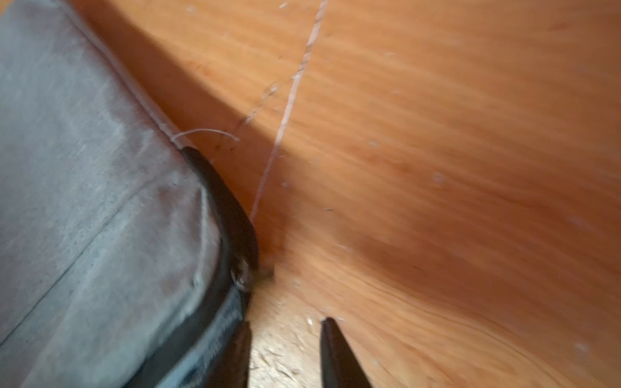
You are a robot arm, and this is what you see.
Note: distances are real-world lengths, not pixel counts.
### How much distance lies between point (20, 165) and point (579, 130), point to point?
34.0 cm

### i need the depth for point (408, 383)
14.0 cm

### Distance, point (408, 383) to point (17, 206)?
26.8 cm

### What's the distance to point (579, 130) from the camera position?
13.3 cm

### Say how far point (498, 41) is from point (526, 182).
7.0 cm

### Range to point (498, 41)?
14.4 cm

